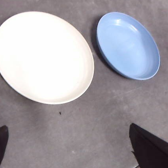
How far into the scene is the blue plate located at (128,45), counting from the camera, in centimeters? 49.6 centimeters.
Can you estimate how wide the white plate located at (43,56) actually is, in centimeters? 20.2 centimeters.
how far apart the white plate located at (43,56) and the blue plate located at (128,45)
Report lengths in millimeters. 255 millimeters.
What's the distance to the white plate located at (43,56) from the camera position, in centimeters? 37.0 centimeters.
